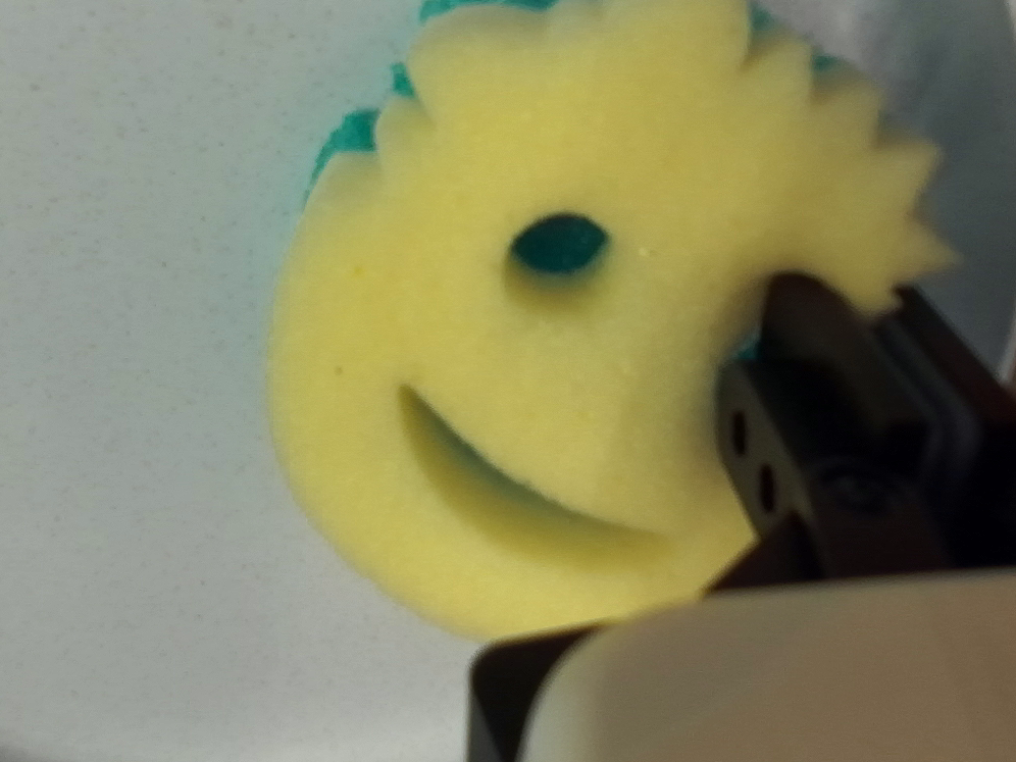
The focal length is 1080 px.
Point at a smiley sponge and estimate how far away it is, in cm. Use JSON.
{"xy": [622, 157], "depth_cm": 13.9}
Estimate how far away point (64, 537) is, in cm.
20.7
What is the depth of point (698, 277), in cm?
14.6
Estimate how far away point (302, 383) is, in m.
0.154
